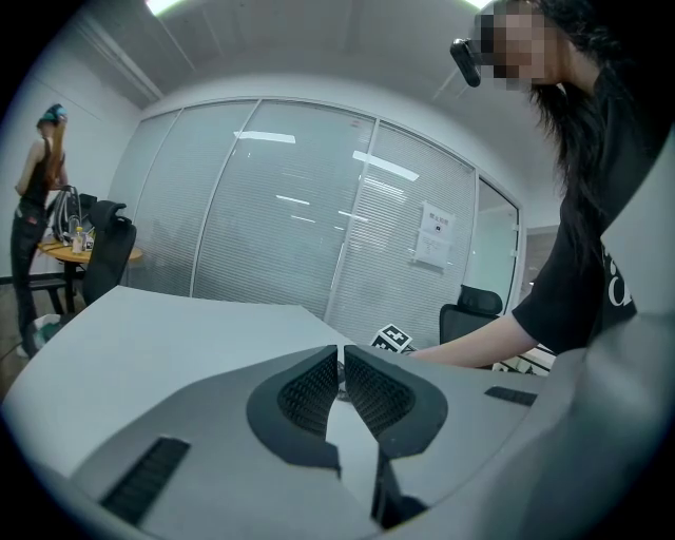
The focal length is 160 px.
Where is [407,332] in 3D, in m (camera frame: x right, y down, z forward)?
(0.532, 0.488, 1.117)

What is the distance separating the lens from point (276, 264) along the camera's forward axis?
1.002m

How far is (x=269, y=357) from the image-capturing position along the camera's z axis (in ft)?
1.309

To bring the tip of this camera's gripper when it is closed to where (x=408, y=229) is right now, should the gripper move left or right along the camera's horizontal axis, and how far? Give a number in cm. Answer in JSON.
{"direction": "right", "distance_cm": 50.2}

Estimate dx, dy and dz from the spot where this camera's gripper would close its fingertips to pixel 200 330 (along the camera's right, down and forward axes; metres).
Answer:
(-0.432, 0.137, 0.274)

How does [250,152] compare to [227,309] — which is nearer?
[227,309]

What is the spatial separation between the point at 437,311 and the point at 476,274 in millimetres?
558

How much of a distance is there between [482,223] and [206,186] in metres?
2.378

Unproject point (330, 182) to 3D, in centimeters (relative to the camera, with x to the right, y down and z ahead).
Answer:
(-5.2, -59.2, 101.1)

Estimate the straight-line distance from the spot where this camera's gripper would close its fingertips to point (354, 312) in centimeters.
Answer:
100.0

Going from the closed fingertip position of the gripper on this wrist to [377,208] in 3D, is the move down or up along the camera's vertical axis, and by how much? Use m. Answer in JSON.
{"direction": "up", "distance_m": 0.479}

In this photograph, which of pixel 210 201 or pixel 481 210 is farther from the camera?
pixel 481 210

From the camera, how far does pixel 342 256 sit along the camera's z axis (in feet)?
3.434

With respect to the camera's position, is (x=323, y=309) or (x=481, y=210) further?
(x=481, y=210)

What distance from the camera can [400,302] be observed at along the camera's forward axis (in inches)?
43.35

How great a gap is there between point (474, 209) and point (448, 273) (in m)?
0.665

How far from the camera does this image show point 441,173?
1083 millimetres

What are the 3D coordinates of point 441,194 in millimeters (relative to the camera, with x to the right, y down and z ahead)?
(837, -607, 1091)

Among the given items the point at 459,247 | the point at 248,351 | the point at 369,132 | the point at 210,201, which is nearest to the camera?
the point at 248,351

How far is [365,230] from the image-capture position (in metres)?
1.053

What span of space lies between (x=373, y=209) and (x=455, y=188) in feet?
2.657

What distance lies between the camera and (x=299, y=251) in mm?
1014

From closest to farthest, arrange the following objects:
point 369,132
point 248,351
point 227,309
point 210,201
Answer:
point 248,351, point 227,309, point 210,201, point 369,132

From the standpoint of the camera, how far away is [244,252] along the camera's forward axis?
0.972 metres

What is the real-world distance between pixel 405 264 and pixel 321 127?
4.016 ft

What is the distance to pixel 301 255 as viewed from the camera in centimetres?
101.8

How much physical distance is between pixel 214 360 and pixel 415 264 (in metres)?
1.204
